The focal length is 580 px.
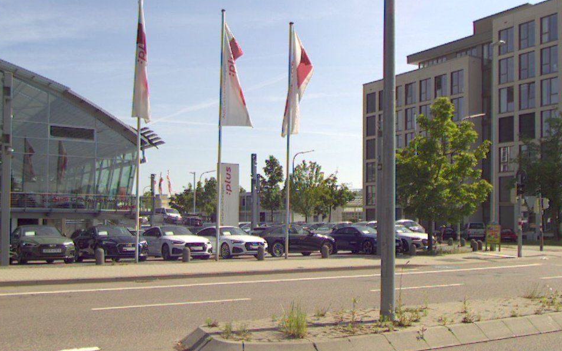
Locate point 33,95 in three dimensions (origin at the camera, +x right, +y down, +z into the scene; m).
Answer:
(-16.25, -5.06, 37.02)

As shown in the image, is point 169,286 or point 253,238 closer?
point 169,286

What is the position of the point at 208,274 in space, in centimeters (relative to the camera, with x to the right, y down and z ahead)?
(-197, 254, 1527)

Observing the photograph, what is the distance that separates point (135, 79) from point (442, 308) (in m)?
14.1

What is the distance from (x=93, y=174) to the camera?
36.3 metres

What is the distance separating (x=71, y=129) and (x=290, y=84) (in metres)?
25.6

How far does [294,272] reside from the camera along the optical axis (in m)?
15.9

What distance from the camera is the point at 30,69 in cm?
3356

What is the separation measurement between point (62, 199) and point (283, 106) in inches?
694

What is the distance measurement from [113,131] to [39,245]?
69.4 feet

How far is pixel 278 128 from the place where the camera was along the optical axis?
23101 millimetres

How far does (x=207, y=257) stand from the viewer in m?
18.7

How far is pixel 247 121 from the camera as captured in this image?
21270 mm

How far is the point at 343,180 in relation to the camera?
56.6 m

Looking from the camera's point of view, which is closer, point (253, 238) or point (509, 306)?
point (509, 306)

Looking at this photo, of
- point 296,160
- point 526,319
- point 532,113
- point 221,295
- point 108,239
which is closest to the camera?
point 526,319

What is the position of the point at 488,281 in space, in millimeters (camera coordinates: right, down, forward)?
(4588, 2287, 13277)

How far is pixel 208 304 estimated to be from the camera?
932 centimetres

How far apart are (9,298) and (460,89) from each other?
7627 cm

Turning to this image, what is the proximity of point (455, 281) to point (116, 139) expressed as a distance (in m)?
28.5

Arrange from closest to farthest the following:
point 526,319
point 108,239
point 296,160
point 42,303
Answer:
point 526,319, point 42,303, point 108,239, point 296,160

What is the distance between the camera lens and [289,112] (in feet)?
74.2

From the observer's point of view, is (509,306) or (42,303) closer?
(509,306)
